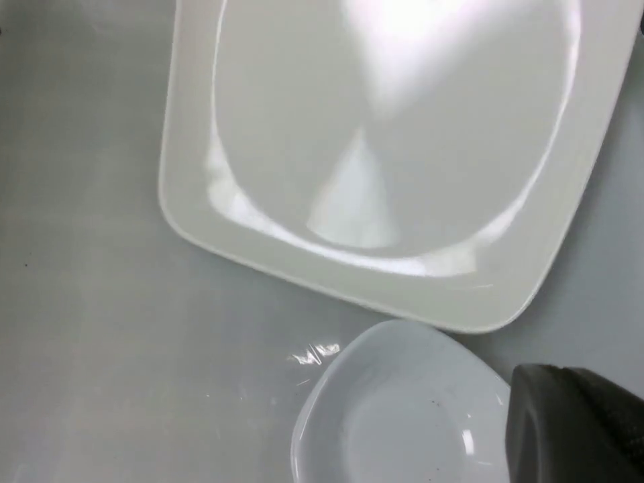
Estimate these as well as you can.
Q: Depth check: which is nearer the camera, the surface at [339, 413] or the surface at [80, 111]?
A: the surface at [339, 413]
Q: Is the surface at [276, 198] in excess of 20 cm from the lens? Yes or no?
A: yes
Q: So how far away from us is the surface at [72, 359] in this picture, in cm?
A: about 33.4 cm
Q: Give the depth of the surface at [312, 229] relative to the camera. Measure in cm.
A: about 37.8 cm
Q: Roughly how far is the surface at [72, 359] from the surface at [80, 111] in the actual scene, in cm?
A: about 16.0 cm
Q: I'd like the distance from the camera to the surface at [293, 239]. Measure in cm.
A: about 38.4 cm
